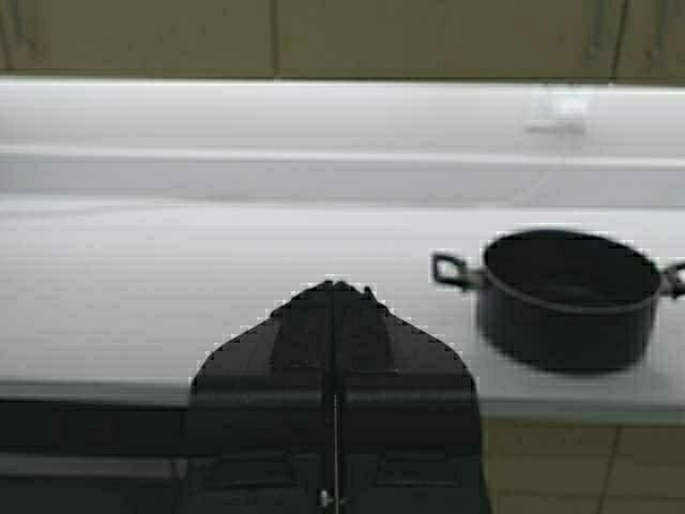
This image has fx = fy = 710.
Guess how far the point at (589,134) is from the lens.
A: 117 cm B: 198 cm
A

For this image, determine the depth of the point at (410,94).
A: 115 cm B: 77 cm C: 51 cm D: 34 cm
A

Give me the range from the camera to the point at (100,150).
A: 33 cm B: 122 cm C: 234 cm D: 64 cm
B

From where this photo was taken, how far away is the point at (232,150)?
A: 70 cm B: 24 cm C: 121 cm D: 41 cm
C

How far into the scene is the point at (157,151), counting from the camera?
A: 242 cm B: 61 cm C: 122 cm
C

